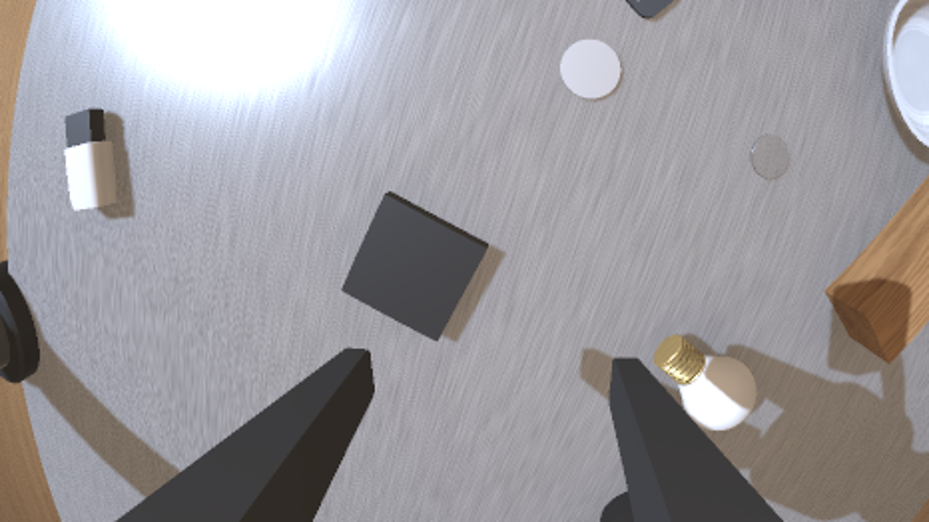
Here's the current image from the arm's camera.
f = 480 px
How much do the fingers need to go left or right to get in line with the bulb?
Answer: 85mm to the right
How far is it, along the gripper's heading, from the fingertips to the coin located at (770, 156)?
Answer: 92mm
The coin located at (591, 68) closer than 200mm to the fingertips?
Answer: yep
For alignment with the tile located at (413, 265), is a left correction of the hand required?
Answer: yep
